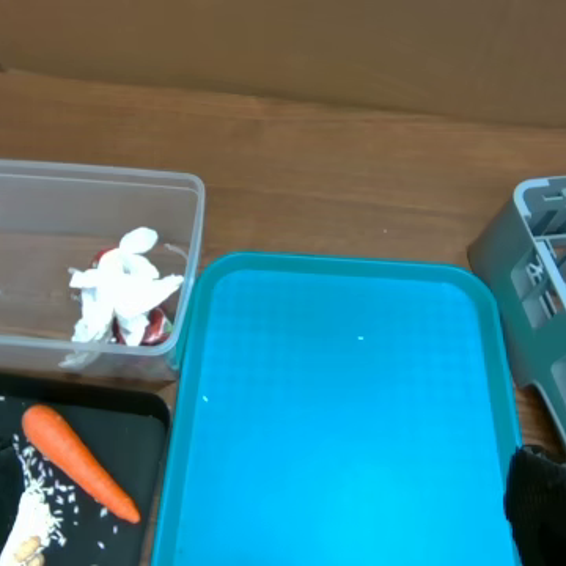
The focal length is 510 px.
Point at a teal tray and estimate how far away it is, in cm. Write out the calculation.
Location: (346, 437)
Endpoints: (177, 408), (516, 417)
Size in pixels = √((516 - 177)² + (417 - 408)²) = 339 px
Physical size ≈ 30.3 cm
Depth = focal length × physical size / size in pixels = 510 × 30.3 / 339 = 45.6 cm
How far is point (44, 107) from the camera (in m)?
0.676
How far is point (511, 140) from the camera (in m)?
0.651
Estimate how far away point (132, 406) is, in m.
0.454
